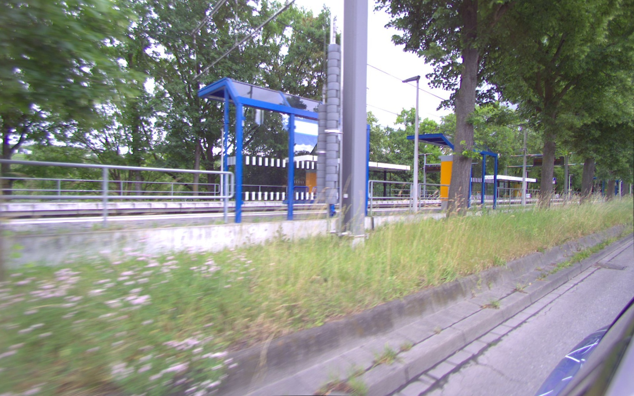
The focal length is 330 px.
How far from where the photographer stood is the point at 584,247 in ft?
26.4

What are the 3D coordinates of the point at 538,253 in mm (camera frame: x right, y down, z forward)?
(4283, 1092, 6228)

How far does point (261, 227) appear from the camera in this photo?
20.1 feet

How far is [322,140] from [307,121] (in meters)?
1.64

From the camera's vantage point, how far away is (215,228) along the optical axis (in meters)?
5.57

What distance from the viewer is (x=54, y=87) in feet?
9.58

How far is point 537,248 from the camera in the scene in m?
6.47

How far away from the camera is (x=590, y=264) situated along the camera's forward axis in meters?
6.86

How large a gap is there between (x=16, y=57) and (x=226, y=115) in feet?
12.7

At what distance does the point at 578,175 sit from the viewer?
67.4 metres

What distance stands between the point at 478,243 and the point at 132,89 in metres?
5.36

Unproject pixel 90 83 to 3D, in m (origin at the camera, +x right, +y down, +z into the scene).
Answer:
(-2.13, -1.02, 3.15)

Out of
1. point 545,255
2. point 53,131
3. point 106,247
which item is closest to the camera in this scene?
point 106,247

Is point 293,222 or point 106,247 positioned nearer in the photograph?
point 106,247

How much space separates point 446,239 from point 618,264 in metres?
4.95

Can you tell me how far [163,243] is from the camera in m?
5.02

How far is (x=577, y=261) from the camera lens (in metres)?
6.64

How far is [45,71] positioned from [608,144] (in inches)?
942

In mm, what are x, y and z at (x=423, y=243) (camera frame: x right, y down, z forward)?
(2043, 867, 6035)

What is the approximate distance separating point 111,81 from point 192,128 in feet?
48.7

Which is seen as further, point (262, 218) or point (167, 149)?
point (167, 149)

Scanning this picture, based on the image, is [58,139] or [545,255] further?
[58,139]

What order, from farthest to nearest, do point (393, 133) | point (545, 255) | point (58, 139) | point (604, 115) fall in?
1. point (393, 133)
2. point (58, 139)
3. point (604, 115)
4. point (545, 255)
